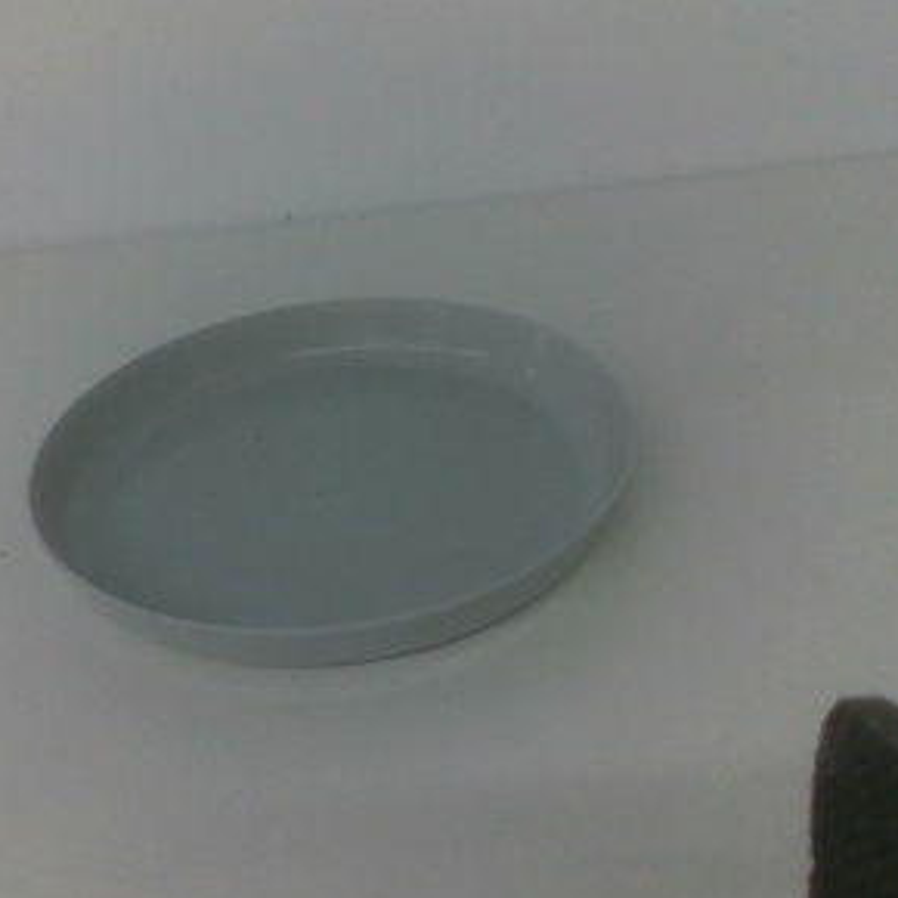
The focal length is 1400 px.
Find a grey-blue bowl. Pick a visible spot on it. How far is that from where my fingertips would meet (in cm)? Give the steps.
Where the fingertips would meet: pixel (386, 821), depth ≈ 11.9 cm
Grey-blue bowl: pixel (335, 478), depth ≈ 43.7 cm
Ahead = object depth - fingertip depth = 43.7 - 11.9 = 31.8 cm
Right of the fingertips ≈ -0.5 cm
Down from the fingertips ≈ -2.4 cm
Straight-line distance = sqrt(ahead^2 + right^2 + down^2) = sqrt(31.8^2 + (-0.5)^2 + (-2.4)^2) = 31.9 cm
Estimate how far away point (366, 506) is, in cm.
42.3
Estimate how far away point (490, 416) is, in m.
0.457
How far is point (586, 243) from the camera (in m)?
0.560
